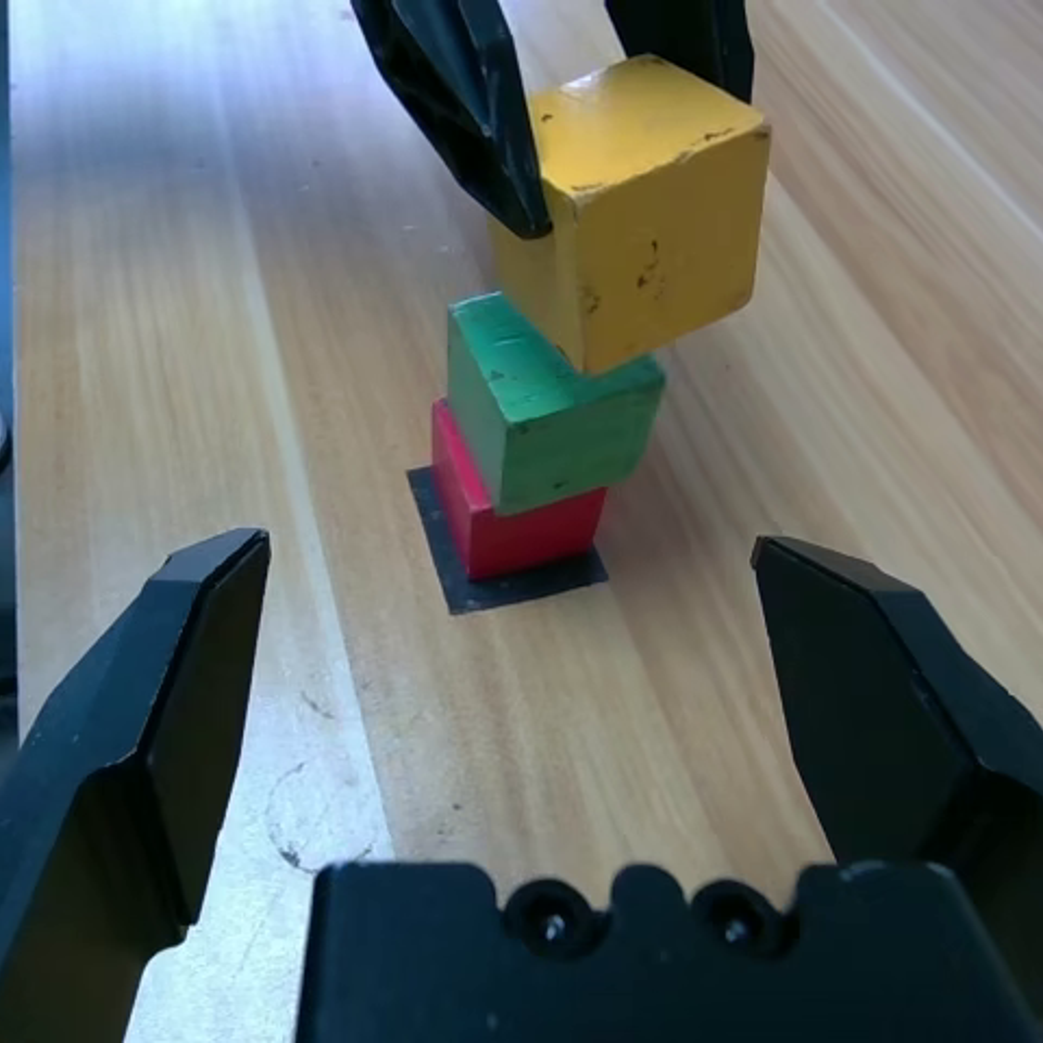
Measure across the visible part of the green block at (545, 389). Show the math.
Physical size ≈ 5.4 cm
Endpoints: (455, 418), (655, 356)
Size in pixels = √((655 − 455)² + (418 − 356)²) = 209 px
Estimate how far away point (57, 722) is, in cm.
8.2
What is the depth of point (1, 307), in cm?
135.8
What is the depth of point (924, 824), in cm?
8.6
